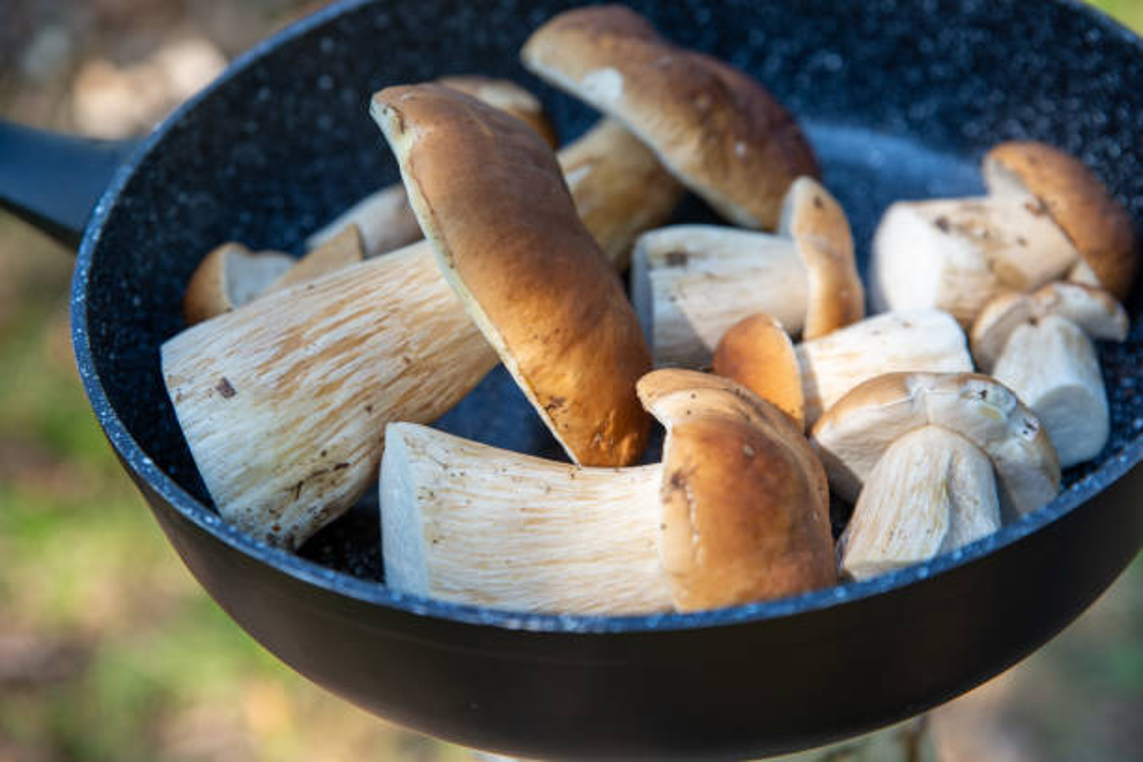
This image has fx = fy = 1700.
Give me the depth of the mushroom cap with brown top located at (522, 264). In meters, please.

Roughly 0.374 meters from the viewpoint.

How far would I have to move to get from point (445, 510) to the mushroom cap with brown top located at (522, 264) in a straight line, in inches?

It comes to 2.3 inches.

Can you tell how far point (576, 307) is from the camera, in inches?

Somewhere near 15.1 inches.

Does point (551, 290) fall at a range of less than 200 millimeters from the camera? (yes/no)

no

